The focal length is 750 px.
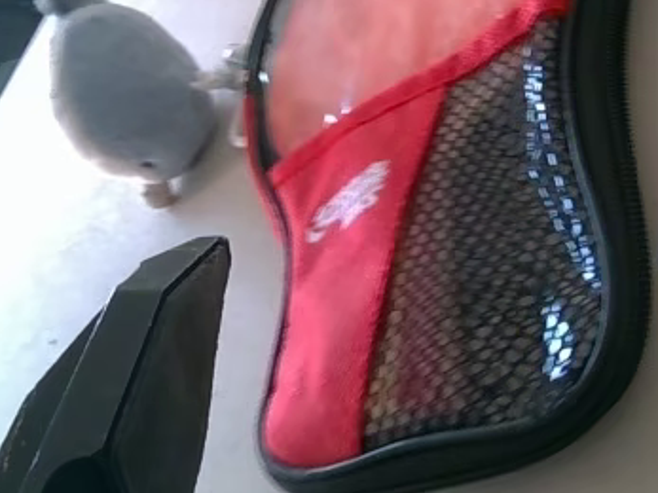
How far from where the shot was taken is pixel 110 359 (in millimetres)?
87

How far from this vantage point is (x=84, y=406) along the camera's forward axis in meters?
0.081

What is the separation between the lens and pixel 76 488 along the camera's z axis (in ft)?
0.247

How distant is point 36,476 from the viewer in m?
0.073

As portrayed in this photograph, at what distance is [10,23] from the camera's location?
259 mm

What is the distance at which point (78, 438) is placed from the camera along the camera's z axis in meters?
0.076
